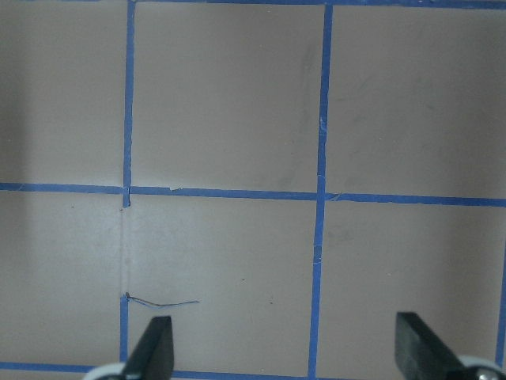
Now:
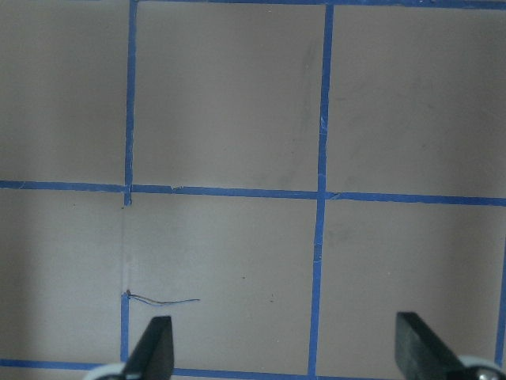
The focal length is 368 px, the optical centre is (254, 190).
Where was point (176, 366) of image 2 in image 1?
[176, 368]
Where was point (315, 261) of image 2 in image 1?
[315, 263]
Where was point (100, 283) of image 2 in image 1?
[98, 285]
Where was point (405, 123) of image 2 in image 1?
[404, 123]
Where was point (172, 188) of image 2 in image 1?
[171, 189]
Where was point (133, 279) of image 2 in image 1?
[132, 281]
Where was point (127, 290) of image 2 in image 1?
[126, 293]
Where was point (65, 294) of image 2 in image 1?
[63, 297]
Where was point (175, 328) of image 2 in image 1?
[175, 330]
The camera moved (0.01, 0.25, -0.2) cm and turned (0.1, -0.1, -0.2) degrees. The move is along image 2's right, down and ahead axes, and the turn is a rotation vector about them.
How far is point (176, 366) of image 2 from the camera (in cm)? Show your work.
Same point in image 1: (176, 368)
Lens distortion: small
Without the rotation = (176, 368) rotated by (-0.1, 0.1, 0.2) degrees = (176, 368)
Shift in y = 368 − 366 = 2 px, too small to triangulate
Depth ≈ 48.5 cm
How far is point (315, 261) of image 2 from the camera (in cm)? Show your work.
Same point in image 1: (315, 263)
Lens distortion: small
Without the rotation = (315, 263) rotated by (-0.1, 0.1, 0.2) degrees = (315, 264)
Shift in y = 264 − 261 = 3 px, too small to triangulate
Depth ≈ 47.1 cm
